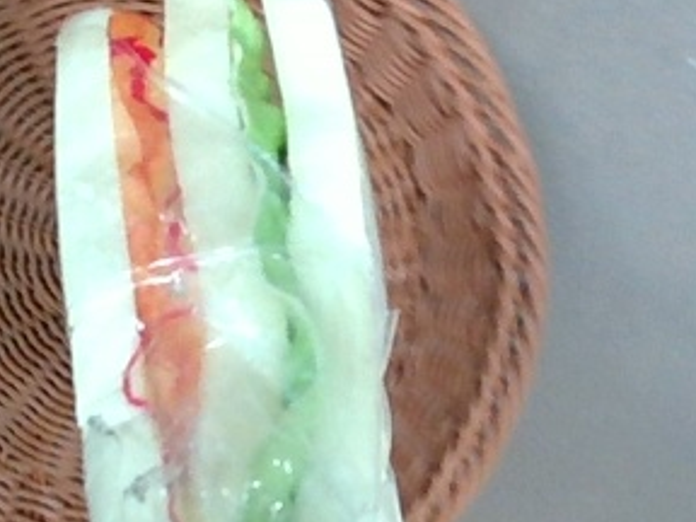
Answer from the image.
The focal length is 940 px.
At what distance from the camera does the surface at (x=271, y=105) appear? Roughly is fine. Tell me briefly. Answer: I'd say 155 millimeters.
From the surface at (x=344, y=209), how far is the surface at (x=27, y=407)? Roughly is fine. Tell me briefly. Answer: Best guess: 271 millimeters.
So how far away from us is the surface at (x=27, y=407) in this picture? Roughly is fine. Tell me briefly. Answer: The depth is 373 millimeters.
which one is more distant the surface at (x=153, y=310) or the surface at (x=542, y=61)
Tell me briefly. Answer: It would be the surface at (x=542, y=61).
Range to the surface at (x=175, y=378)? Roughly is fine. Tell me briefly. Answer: Somewhere near 125 millimeters.
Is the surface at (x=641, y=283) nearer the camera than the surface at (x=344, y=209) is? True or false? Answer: false
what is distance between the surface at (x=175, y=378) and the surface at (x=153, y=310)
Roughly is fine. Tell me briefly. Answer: The distance is about 11 millimeters.
